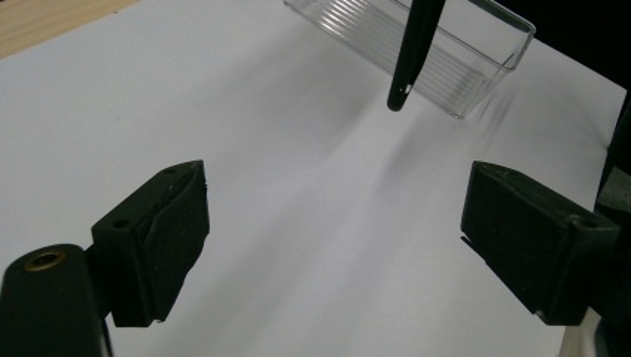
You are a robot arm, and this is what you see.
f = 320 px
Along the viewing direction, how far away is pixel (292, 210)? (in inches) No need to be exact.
roughly 10 in

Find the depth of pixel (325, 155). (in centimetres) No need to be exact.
roughly 29 cm

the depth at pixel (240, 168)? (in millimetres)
roughly 268 mm

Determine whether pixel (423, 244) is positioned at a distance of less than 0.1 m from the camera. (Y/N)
N

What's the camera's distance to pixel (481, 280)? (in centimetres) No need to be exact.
roughly 26 cm

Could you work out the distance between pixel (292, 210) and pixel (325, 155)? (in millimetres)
roughly 63 mm

